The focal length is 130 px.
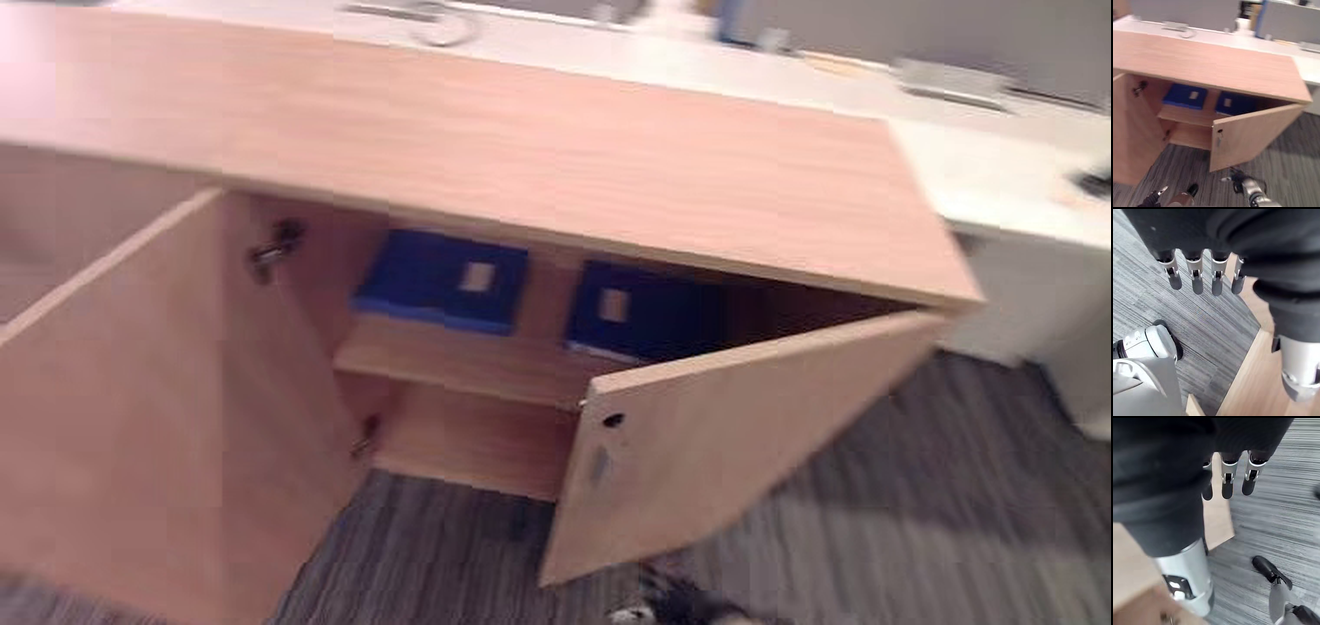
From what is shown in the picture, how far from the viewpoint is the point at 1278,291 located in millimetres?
48

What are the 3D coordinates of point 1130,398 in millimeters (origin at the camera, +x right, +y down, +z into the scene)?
(-95, 95, 138)

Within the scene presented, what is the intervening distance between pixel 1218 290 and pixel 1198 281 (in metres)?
0.028

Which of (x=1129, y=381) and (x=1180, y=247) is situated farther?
(x=1129, y=381)

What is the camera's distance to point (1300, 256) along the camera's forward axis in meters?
0.038

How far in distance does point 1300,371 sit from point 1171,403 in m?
0.192

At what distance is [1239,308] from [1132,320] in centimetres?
51.7

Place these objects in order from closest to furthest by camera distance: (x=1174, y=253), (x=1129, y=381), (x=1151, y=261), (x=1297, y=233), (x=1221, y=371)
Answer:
(x=1297, y=233) < (x=1174, y=253) < (x=1129, y=381) < (x=1151, y=261) < (x=1221, y=371)

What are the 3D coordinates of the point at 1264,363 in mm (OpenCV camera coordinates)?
(251, 273, 691)

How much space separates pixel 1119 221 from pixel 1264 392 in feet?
3.296

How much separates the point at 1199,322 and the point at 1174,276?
1.590ft

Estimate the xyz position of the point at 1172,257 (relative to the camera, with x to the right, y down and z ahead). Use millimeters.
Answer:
(-41, -50, 122)

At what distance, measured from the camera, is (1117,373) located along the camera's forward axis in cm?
18.0

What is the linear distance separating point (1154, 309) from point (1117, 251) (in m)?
0.257

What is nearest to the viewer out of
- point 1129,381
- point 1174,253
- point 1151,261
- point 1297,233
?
point 1297,233

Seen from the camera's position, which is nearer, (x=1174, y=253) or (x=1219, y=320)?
(x=1174, y=253)

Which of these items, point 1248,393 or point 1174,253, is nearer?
point 1174,253

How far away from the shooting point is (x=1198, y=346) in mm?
612

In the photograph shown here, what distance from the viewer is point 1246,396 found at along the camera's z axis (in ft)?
2.061

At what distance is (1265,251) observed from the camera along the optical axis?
1.75 inches

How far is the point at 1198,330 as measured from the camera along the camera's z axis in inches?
24.26

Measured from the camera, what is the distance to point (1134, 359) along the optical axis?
7.82 inches

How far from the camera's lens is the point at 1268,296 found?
0.052m
